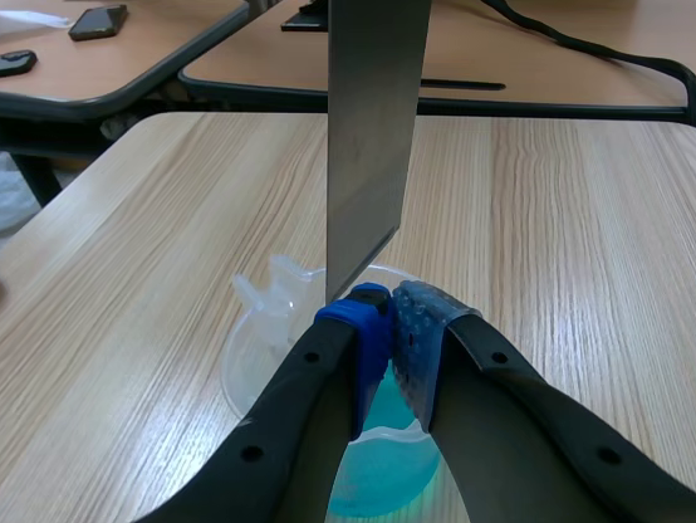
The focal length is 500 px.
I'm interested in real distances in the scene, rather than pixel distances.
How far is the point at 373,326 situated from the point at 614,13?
84.4 cm

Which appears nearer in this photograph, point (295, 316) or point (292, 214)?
point (295, 316)

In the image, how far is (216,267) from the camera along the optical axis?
37.8 centimetres

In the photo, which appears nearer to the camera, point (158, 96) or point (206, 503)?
point (206, 503)

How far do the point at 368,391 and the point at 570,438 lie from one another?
0.05 m

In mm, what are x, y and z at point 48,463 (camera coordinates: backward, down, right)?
(-265, 111, -165)

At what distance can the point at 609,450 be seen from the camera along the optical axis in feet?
0.20

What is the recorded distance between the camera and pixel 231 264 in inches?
14.94

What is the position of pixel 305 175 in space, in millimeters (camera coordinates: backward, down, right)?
(-469, -80, -39)

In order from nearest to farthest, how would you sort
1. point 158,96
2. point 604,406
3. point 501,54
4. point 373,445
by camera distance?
point 373,445 → point 604,406 → point 501,54 → point 158,96

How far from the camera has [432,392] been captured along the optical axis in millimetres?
98

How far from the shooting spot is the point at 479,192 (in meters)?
0.42

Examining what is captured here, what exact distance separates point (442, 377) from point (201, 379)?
0.779 ft

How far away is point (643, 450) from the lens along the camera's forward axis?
241 millimetres

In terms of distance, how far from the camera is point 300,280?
237mm

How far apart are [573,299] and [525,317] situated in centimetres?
3.7

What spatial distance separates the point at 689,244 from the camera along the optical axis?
0.35 metres

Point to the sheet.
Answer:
[373, 123]
